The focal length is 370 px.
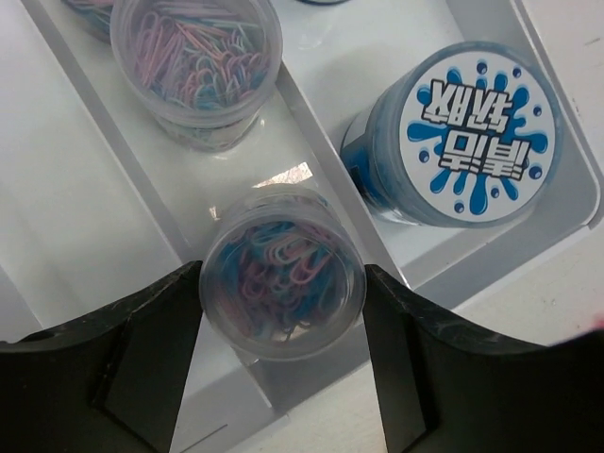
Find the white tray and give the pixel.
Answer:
[67, 189]

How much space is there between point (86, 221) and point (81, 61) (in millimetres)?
75

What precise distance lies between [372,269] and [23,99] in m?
0.174

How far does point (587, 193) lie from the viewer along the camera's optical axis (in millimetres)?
175

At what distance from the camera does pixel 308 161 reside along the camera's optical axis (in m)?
0.188

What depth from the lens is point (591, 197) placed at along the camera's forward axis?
0.571 ft

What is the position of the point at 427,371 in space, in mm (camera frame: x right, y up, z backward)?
(26, -28, -73)

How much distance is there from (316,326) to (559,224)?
0.139 m

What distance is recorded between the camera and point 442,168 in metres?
0.125

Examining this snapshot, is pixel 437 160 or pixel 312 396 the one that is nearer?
pixel 437 160

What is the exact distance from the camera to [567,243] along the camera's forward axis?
168mm

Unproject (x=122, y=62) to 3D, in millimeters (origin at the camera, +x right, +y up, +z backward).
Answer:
(-61, 59, -130)

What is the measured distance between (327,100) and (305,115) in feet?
0.093

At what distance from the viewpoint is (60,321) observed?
17.7 cm

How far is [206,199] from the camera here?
182 mm

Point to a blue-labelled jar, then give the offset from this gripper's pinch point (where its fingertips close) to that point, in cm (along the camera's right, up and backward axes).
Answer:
(471, 127), offset (6.5, 5.2, 2.4)

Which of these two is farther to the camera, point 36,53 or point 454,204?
point 36,53

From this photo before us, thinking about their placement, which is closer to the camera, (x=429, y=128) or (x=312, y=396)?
(x=429, y=128)

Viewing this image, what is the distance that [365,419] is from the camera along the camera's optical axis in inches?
8.06
